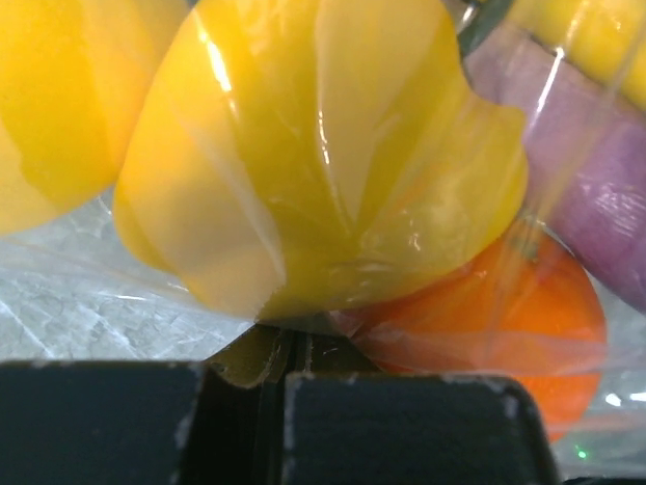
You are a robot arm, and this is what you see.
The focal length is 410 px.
Q1. Give me the range from the camera to the point at (x=468, y=214). Answer in a sentence.
A1. The distance between the camera and the point at (x=468, y=214) comes out to 0.099 metres.

Q2. Give me the range from the camera to the point at (x=403, y=216). Answer in a sentence.
A2. The distance between the camera and the point at (x=403, y=216) comes out to 0.095 metres.

Q3. Give me the range from the camera to the point at (x=443, y=21). Answer in a sentence.
A3. The distance between the camera and the point at (x=443, y=21) comes out to 0.087 metres.

Q4. Give me the range from the camera to the point at (x=323, y=306). Answer in a sentence.
A4. The distance between the camera and the point at (x=323, y=306) comes out to 0.106 metres.

Q5. Give me the range from the camera to the point at (x=310, y=20). Answer in a sentence.
A5. The distance between the camera and the point at (x=310, y=20) comes out to 0.080 metres.

Q6. Give me the range from the camera to the point at (x=246, y=105). Answer in a sentence.
A6. The distance between the camera and the point at (x=246, y=105) comes out to 0.083 metres.

Q7. How far does the point at (x=27, y=322) lie from the point of view of this shot? Answer in a sentence.
A7. The point at (x=27, y=322) is at a depth of 0.172 metres.

